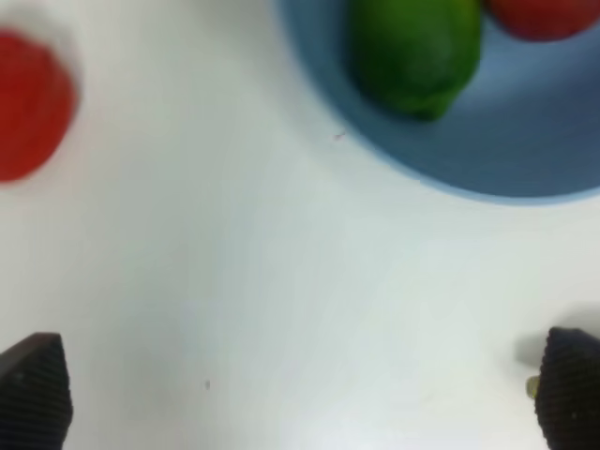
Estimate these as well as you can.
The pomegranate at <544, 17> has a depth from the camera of 10.9 inches.
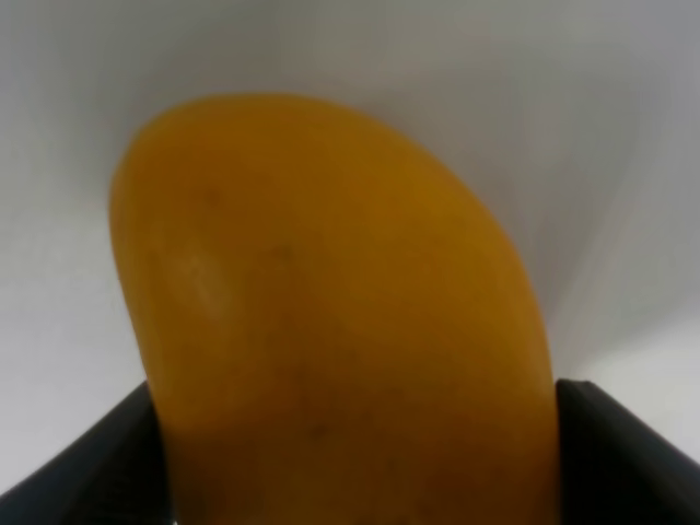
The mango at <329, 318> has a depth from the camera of 3.5 inches.
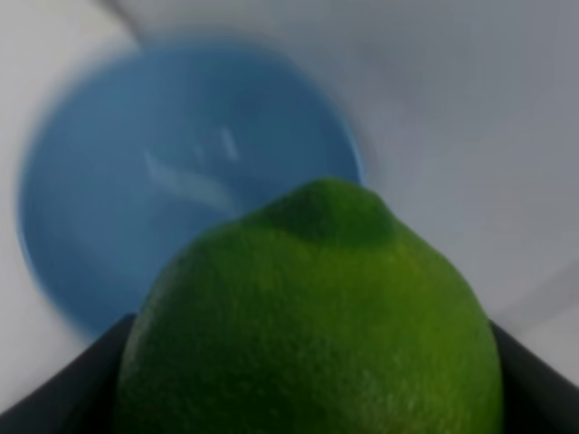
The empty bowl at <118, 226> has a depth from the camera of 14.6 inches.
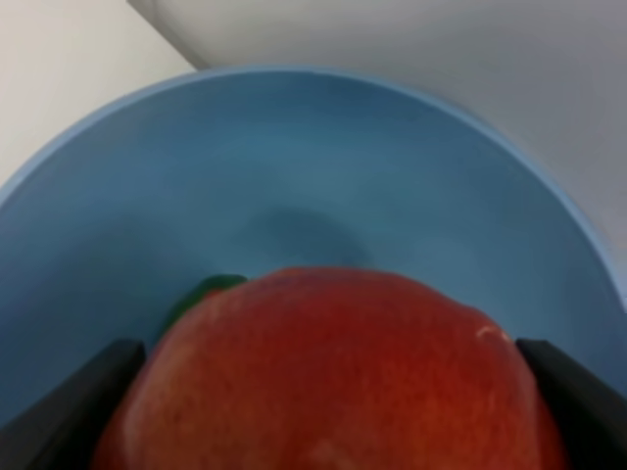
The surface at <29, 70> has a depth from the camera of 11.0 inches.
